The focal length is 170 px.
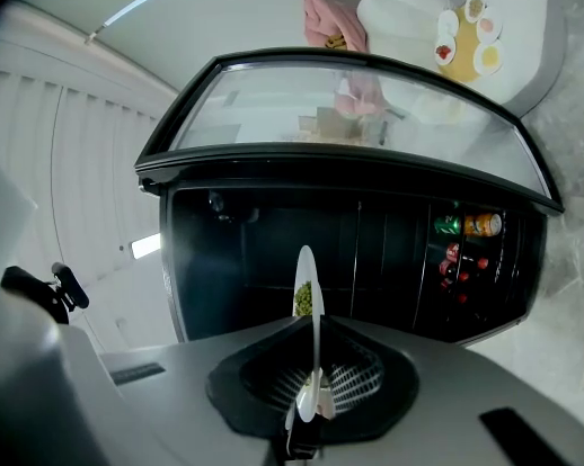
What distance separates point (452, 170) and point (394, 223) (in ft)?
1.24

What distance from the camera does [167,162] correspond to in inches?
8.09

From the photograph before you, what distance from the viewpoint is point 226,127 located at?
0.26 meters

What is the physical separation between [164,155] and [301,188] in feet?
0.67

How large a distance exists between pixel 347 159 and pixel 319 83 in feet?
0.78

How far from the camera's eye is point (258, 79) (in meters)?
0.30

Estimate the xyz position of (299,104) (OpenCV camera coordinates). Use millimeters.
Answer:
(7, -229, 262)

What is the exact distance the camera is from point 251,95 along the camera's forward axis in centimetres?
28.4

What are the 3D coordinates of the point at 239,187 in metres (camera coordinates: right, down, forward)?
(-0.082, -0.071, 0.260)

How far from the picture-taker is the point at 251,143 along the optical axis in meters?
0.19

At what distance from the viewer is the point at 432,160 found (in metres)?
0.17

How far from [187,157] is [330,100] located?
0.835 feet

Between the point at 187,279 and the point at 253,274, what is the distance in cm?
28.3

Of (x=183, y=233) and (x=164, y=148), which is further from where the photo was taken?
(x=183, y=233)

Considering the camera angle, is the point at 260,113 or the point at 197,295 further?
the point at 197,295

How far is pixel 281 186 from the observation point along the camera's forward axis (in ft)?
0.82

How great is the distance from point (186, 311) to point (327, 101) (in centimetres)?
47.8

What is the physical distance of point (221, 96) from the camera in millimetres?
292

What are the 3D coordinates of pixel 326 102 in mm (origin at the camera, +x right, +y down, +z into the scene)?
(55, -233, 258)

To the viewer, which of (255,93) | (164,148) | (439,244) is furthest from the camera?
(439,244)

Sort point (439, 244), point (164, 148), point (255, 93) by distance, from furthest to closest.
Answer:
1. point (439, 244)
2. point (255, 93)
3. point (164, 148)

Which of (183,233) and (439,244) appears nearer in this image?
(183,233)

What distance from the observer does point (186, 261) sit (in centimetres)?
31.2
